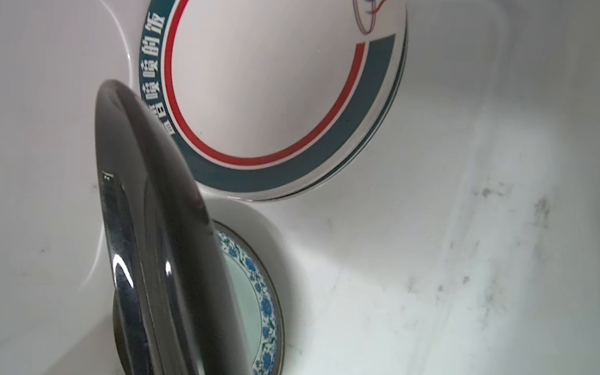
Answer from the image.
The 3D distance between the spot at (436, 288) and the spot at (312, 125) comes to 115 mm.
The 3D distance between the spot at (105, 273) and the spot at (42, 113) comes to 129 mm.
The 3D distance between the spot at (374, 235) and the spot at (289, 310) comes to 76 mm.
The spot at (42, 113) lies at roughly 207 mm from the camera.
